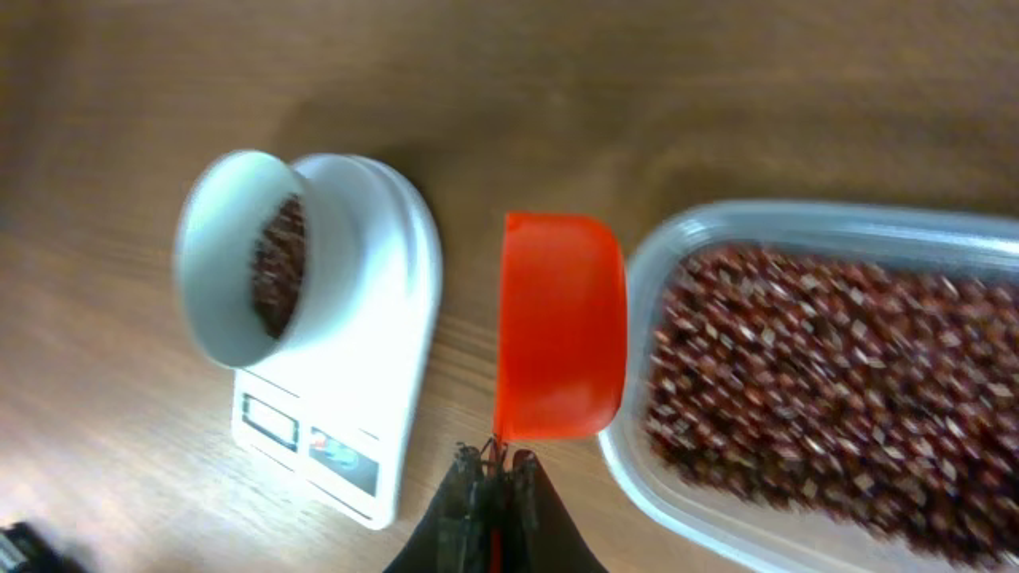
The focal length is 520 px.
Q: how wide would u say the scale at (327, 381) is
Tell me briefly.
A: To fit around the scale at (327, 381), the fingers should spread 0.150 metres.
